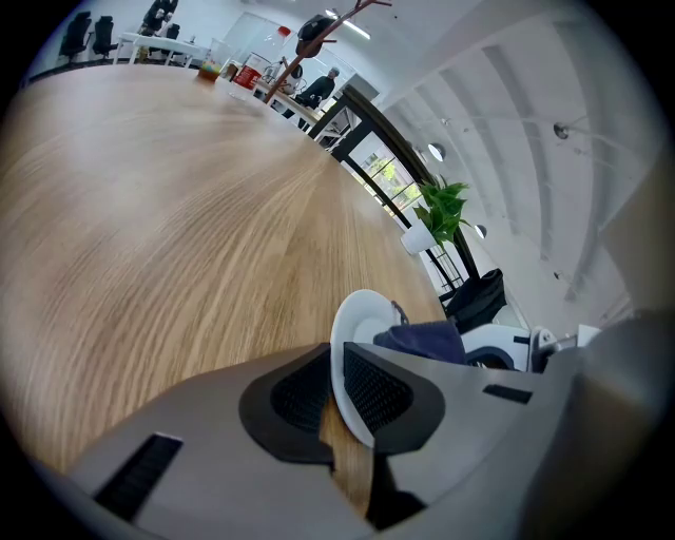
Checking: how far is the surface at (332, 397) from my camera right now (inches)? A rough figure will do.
4

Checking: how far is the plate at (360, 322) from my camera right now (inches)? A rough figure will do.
6

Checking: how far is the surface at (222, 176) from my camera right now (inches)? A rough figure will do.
5

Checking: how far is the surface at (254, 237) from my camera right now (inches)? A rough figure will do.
4

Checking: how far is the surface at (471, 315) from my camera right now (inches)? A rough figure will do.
35

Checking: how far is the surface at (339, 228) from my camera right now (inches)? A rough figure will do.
9

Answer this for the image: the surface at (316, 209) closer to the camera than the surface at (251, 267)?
no

